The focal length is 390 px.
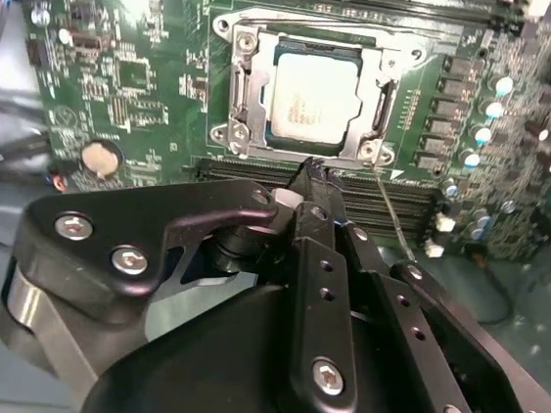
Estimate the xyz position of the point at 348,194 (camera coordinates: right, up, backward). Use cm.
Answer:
(4.4, 0.7, -23.0)

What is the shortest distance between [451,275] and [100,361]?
224 mm

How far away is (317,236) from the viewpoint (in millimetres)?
108

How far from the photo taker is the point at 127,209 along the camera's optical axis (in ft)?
0.267

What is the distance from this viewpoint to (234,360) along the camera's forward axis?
2.57 inches

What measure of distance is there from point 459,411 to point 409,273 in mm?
51

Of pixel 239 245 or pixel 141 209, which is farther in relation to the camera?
pixel 239 245

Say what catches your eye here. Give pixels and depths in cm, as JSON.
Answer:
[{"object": "thin silver lever rod", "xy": [390, 208], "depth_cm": 23.0}, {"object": "cpu cover", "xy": [249, 84], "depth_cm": 19.4}, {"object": "green motherboard", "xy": [123, 82], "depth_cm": 20.3}]

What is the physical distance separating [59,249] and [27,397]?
135 millimetres

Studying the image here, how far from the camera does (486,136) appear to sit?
0.648ft

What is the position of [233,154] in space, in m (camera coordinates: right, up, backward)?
(-0.024, 0.030, -0.222)

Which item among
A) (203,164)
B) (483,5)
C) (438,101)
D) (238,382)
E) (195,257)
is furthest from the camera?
(203,164)

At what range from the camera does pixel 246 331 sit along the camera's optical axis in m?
0.072

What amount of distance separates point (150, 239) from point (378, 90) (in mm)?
150

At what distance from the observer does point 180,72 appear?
0.199 metres

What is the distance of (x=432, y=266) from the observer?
243 millimetres

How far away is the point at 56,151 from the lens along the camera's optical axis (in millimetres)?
228

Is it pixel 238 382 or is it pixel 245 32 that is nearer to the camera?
pixel 238 382
